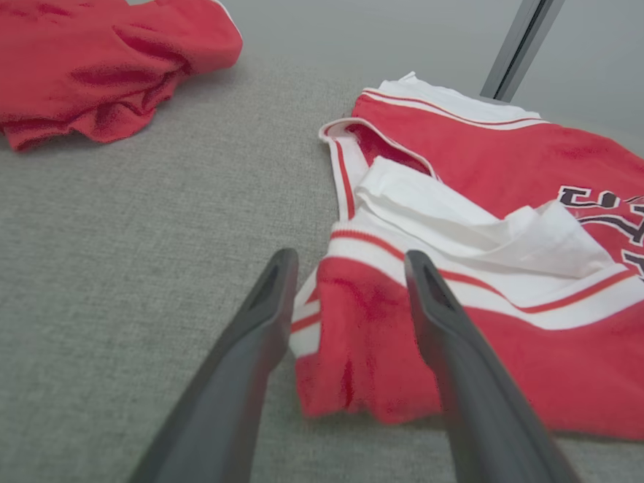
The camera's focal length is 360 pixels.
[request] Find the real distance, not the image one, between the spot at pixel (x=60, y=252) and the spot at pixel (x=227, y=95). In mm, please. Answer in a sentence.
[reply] Measured point to point, the spot at pixel (x=60, y=252) and the spot at pixel (x=227, y=95) are 153 millimetres apart.
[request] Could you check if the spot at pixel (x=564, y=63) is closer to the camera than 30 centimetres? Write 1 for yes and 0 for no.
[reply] 0
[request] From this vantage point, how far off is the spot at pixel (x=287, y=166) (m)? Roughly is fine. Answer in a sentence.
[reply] Measured from the camera, the spot at pixel (x=287, y=166) is 0.21 metres away.
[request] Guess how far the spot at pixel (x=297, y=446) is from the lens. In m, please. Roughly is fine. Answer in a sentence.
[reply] Looking through the camera, the spot at pixel (x=297, y=446) is about 0.12 metres away.
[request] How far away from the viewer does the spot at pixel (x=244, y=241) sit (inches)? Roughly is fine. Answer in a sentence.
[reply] Relative to the camera, the spot at pixel (x=244, y=241) sits at a depth of 7 inches.
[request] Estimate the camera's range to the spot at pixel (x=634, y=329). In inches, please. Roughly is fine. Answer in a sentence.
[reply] Relative to the camera, the spot at pixel (x=634, y=329) sits at a depth of 5 inches.
